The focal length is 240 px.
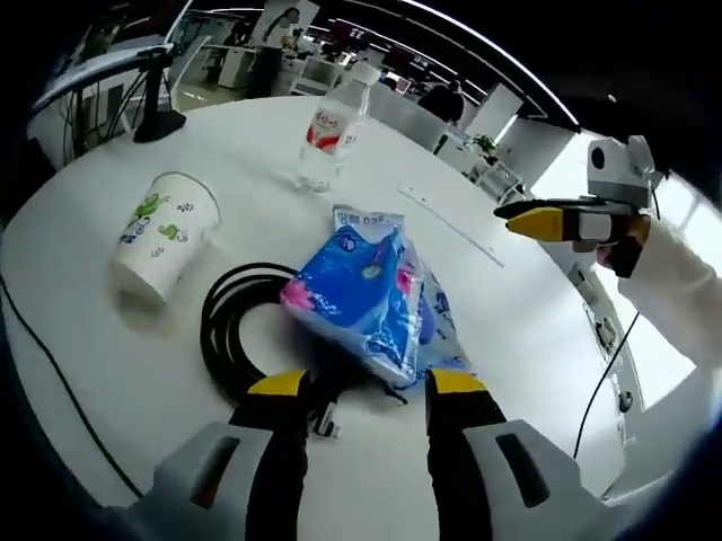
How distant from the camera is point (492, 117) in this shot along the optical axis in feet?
14.077

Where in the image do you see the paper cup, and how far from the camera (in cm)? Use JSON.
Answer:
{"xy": [165, 234], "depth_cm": 10.0}

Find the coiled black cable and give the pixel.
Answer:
(226, 327)

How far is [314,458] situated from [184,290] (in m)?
0.148

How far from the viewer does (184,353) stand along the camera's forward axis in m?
0.113

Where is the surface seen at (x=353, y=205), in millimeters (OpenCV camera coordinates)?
(-20, -86, 317)

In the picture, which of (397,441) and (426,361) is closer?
(397,441)

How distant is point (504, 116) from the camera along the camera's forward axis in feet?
13.693

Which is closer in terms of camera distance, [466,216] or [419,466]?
[419,466]

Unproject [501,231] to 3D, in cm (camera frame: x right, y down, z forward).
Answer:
(41.2, -11.4, 65.2)

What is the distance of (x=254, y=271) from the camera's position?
17.9cm

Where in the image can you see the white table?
[102, 372]

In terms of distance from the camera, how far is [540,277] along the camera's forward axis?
0.616 meters

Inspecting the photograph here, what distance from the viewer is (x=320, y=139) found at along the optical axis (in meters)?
0.231

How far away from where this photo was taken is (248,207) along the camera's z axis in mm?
222

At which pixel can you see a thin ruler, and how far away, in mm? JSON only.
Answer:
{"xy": [449, 224], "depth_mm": 446}

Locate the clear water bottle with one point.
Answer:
(333,126)

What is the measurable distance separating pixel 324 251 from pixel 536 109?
6.480m

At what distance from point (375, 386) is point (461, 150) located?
3.146 metres

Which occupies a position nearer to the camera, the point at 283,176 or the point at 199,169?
the point at 199,169

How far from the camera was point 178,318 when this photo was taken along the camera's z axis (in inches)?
4.85

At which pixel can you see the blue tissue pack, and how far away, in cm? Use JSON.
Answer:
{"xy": [359, 295], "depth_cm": 16.6}

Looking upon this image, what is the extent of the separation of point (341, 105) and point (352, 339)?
0.225m
